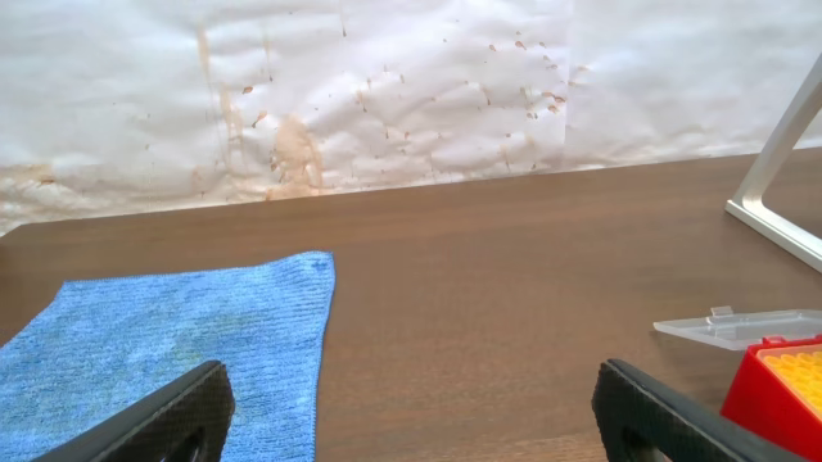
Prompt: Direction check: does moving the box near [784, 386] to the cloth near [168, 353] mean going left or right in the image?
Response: left

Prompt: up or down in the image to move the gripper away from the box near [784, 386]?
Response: up

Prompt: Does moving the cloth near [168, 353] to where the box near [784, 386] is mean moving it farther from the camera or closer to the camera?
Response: closer

